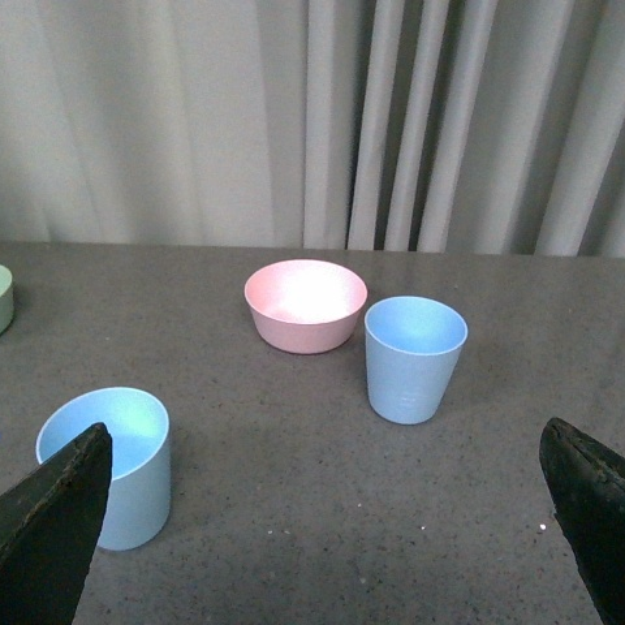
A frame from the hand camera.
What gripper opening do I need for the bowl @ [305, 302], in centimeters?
About 11.0 centimeters.
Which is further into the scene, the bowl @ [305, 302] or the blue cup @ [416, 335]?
The bowl.
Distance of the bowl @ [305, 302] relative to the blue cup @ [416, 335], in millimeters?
About 155 millimeters.
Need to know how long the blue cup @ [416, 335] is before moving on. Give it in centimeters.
About 10.2 centimeters.
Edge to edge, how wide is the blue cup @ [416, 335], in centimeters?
About 6.7 centimeters.
